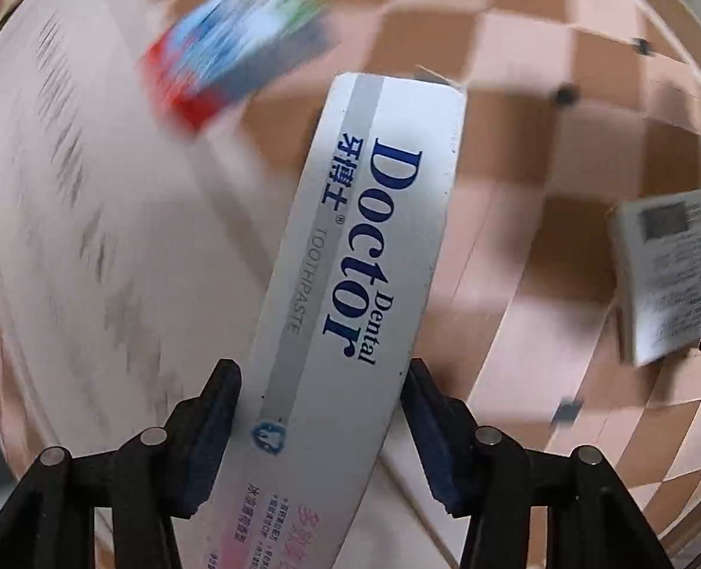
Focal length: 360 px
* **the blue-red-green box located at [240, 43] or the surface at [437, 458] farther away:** The blue-red-green box located at [240, 43].
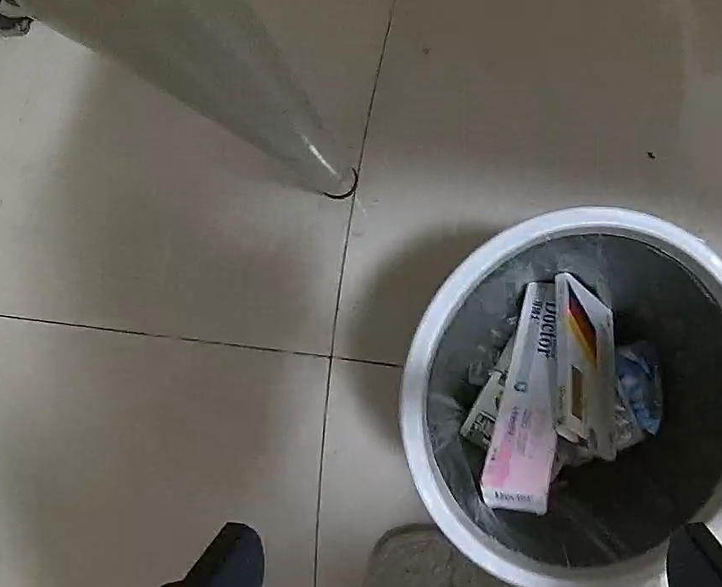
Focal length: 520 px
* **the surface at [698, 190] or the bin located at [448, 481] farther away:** The surface at [698, 190].
